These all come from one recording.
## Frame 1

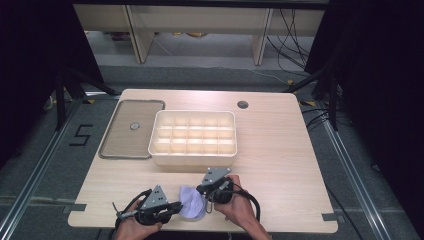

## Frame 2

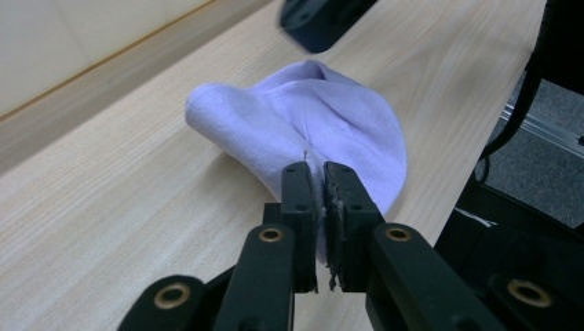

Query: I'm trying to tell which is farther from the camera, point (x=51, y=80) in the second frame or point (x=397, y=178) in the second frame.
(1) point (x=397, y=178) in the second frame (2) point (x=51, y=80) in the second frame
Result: 2
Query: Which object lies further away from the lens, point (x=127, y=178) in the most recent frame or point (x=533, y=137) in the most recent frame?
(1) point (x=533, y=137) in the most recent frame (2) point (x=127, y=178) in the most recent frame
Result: 1
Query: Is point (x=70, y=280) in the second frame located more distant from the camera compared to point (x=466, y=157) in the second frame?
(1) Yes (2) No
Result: 2
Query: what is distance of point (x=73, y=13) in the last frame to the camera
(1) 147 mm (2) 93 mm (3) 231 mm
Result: 1
